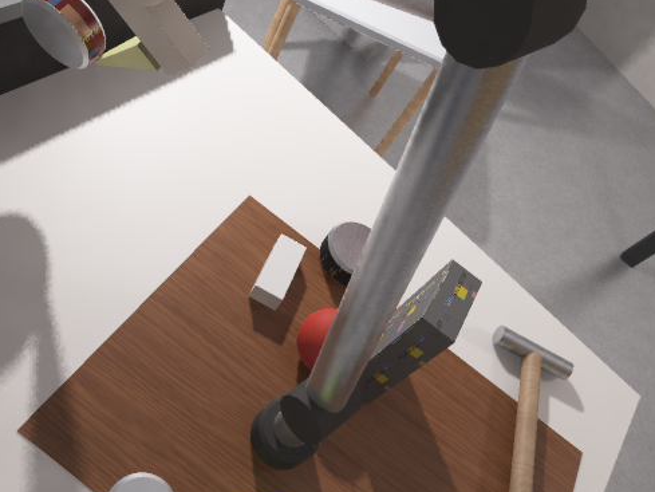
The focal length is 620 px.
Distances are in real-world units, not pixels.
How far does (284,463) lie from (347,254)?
27.3cm

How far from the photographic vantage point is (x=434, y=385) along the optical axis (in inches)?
30.49

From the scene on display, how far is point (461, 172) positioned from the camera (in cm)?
36.3

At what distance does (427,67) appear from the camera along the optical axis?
2.292 metres

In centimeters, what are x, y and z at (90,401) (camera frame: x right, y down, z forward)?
(-23.0, 15.1, 59.3)

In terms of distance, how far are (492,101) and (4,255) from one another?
20.81 inches

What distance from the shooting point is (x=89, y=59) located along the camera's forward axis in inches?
24.99

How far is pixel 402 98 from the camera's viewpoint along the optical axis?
6.983 feet

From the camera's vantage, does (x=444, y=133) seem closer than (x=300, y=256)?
Yes

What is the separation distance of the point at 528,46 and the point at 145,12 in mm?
352

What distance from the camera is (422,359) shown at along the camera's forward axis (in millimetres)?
625

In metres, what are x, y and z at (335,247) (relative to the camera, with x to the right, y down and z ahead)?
(0.010, 0.002, 0.780)

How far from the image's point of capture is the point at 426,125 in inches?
13.80

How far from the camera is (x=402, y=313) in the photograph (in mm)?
685

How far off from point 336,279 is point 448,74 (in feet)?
1.580
